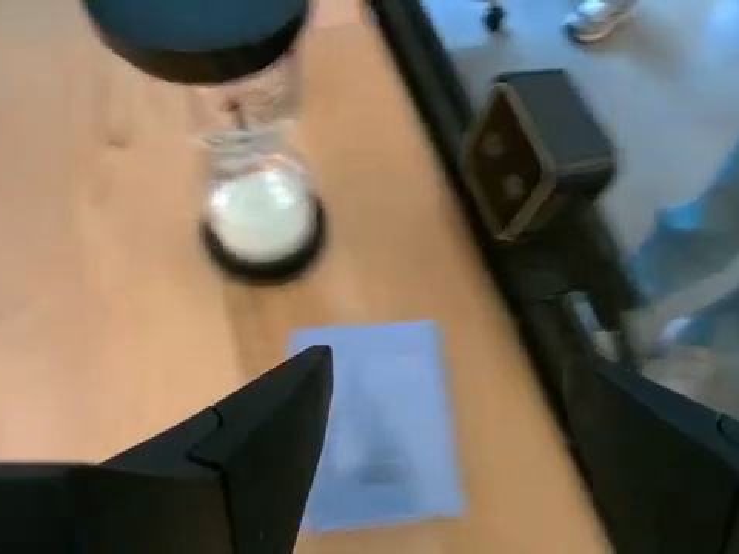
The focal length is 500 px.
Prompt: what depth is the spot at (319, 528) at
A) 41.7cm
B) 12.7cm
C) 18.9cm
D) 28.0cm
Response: B

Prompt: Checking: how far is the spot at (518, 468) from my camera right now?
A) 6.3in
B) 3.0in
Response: A

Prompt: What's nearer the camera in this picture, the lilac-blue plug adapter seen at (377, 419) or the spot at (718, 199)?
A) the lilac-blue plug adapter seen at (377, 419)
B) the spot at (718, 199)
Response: A

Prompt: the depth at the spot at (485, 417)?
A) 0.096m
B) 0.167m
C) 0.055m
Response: B

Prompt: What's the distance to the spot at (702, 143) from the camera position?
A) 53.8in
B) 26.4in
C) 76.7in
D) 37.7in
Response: A

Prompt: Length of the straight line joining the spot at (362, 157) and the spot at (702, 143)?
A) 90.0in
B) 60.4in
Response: B

